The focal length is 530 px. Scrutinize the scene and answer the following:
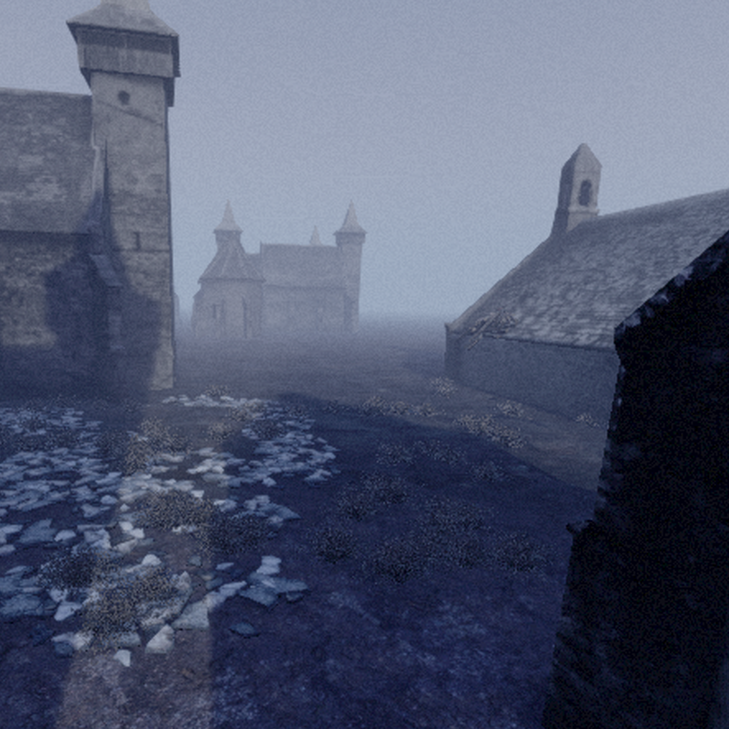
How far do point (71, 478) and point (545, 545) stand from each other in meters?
10.6

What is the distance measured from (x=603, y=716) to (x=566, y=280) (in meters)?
24.7

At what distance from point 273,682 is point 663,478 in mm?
4475

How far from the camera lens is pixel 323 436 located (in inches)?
671

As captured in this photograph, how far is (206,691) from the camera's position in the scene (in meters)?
5.33

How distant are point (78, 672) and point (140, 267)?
70.8 feet

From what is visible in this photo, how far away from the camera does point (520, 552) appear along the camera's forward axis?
9.05 metres

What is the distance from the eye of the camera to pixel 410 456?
15.2 meters

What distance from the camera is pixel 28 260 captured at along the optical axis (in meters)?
20.5

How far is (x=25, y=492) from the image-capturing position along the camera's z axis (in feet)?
34.3

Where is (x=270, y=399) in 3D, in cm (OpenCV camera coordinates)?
(-435, 164, 2350)

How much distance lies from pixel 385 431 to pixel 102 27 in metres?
20.3

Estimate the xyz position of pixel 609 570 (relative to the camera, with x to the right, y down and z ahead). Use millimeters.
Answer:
(2149, 1856, 4833)

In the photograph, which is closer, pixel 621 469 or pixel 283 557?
pixel 621 469

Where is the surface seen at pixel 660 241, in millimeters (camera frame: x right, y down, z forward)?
(12186, -4974, 24512)

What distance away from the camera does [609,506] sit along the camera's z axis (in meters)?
4.85

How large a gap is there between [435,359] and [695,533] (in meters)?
40.4

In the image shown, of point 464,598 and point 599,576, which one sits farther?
point 464,598

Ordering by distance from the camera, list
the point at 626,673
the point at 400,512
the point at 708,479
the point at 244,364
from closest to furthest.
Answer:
1. the point at 708,479
2. the point at 626,673
3. the point at 400,512
4. the point at 244,364

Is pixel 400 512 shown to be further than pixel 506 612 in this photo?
Yes

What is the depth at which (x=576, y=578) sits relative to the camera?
16.7ft

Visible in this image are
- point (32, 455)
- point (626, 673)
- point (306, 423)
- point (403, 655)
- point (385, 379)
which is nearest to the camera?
point (626, 673)

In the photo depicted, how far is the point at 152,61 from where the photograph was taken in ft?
75.6
